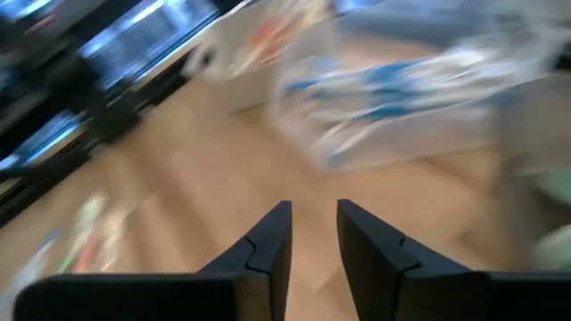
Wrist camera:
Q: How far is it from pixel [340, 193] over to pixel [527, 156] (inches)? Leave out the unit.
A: 5.6
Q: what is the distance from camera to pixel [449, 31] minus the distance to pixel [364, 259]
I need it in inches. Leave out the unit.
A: 8.5
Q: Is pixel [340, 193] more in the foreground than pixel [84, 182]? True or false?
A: True.
